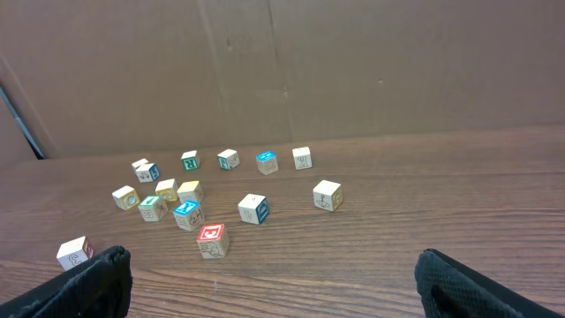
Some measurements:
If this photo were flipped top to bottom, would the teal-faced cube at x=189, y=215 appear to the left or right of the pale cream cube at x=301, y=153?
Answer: Left
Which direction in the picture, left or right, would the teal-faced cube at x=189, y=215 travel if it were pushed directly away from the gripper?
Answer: Left
